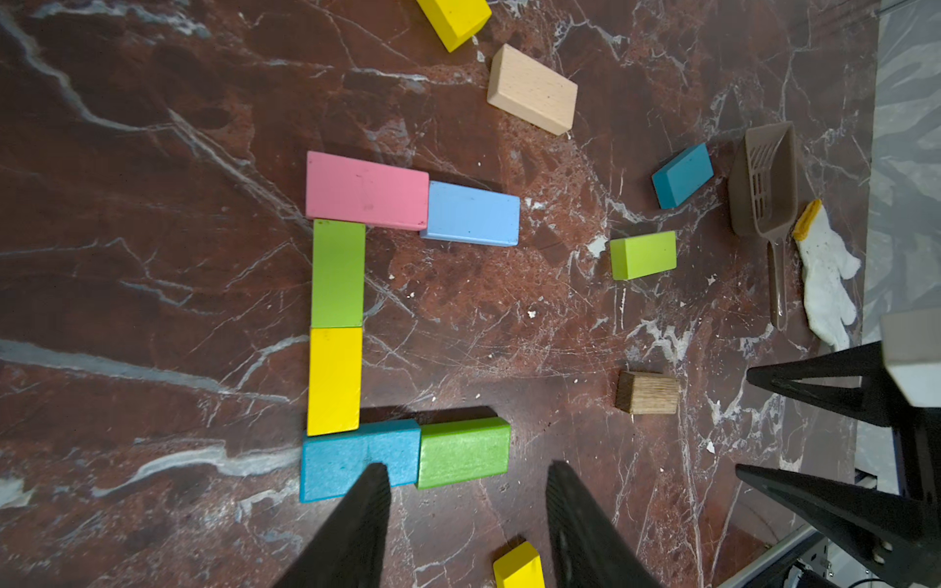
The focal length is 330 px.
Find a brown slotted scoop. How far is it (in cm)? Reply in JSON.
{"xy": [762, 178], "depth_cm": 35.9}
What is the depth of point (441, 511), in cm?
21.0
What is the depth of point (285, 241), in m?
0.166
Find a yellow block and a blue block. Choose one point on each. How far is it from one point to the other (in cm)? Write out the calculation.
Yellow block: at (331, 399), depth ≈ 16.6 cm
Blue block: at (338, 456), depth ≈ 16.7 cm
Offset across the image ≈ 2.8 cm
Depth offset = 16.7 − 16.6 = 0.1 cm
Distance = √(offset across the image² + depth offset²) = √(2.8² + 0.1²) = 2.8 cm
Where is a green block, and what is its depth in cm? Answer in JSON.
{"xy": [465, 448], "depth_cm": 19.9}
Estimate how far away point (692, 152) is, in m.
0.282
